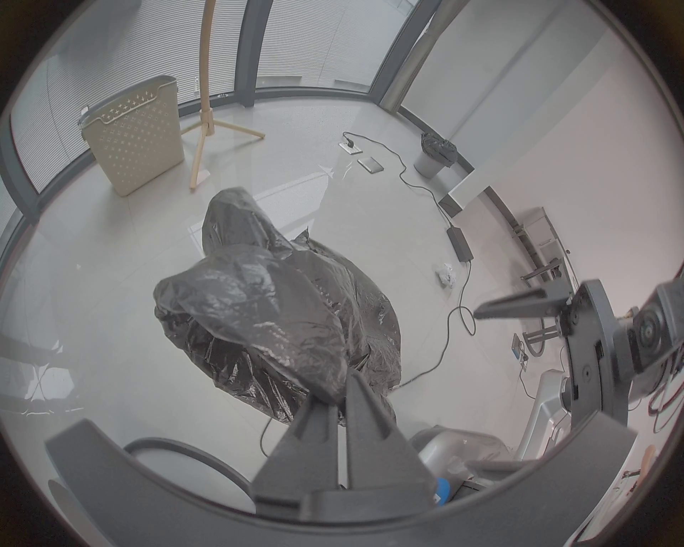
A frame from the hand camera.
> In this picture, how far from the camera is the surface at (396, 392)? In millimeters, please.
519 millimeters
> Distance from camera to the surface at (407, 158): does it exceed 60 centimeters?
yes
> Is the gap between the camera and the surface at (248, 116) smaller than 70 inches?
yes
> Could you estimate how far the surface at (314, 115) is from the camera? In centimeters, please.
100.2 centimeters
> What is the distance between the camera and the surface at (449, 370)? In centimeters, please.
61.4 centimeters
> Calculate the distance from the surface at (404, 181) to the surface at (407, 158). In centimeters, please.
34.2 centimeters
